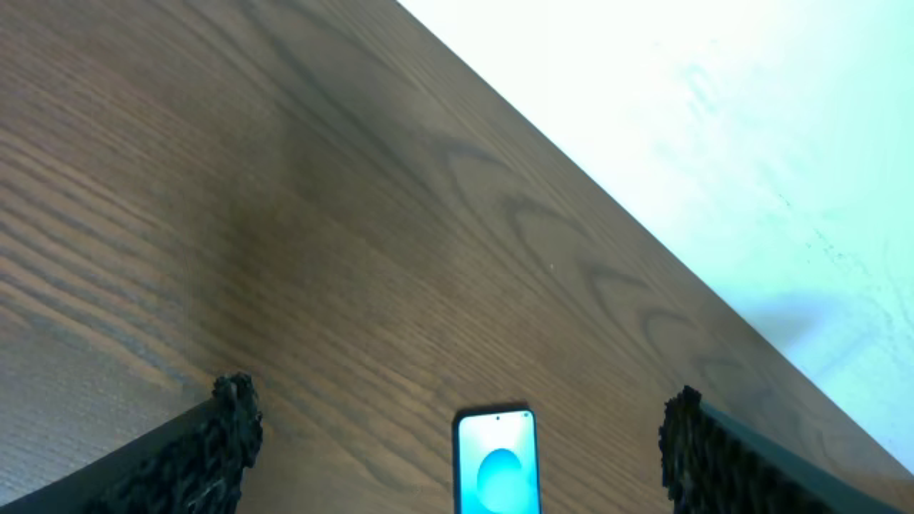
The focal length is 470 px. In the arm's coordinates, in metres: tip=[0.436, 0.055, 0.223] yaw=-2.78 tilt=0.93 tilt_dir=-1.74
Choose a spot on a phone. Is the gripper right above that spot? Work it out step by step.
Phone: at (496, 466)
Where the gripper would land: (242, 408)
Offset right in the picture ≈ 0.183 m
Offset up in the picture ≈ -0.041 m
Picture right, in the arm's axes = (cos(yaw), sin(yaw)) = (cos(-2.78), sin(-2.78)) = (-0.935, -0.354)
Picture up, in the arm's axes = (-sin(yaw), cos(yaw)) = (0.354, -0.935)
Move = offset right × picture right + offset up × picture up = 0.183 × (-0.935, -0.354) + (-0.041) × (0.354, -0.935) = (-0.186, -0.026) m
Goal = tip + move = (0.436, 0.055) + (-0.186, -0.026) = (0.250, 0.029) m
Length of the move = √((-0.186)² + (-0.026)²) = 0.188 m
Lined up (within 0.02 m)? 0.188 ≥ 0.02, so no
